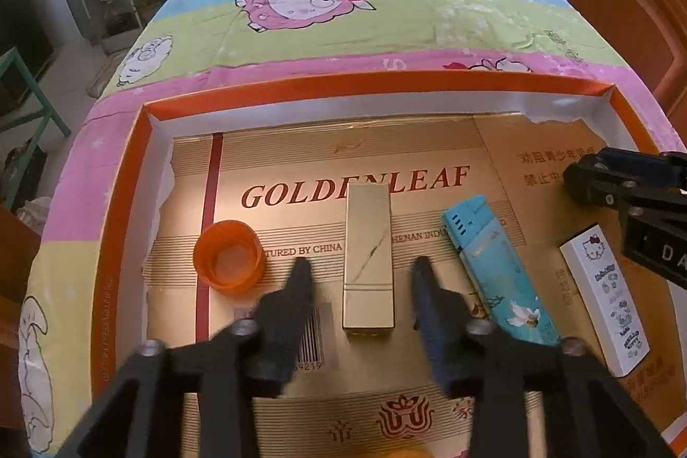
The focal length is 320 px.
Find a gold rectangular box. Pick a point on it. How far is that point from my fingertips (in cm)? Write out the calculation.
Where the fingertips would meet: pixel (364, 266), depth ≈ 13.1 cm
Gold rectangular box: pixel (368, 257), depth ≈ 11.3 cm
Ahead = object depth - fingertip depth = 11.3 - 13.1 = -1.8 cm
Right of the fingertips ≈ 0.2 cm
Down from the fingertips ≈ -0.8 cm
Straight-line distance = sqrt(ahead^2 + right^2 + down^2) = sqrt((-1.8)^2 + 0.2^2 + (-0.8)^2) = 2.0 cm
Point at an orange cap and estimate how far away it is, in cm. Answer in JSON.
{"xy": [229, 257], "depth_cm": 12.8}
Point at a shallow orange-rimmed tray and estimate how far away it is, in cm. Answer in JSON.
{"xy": [121, 183], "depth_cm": 11.7}
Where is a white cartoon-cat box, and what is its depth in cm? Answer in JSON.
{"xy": [607, 299], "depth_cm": 10.9}
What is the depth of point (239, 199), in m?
0.147
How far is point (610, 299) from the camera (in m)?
0.109
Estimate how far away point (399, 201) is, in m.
0.149
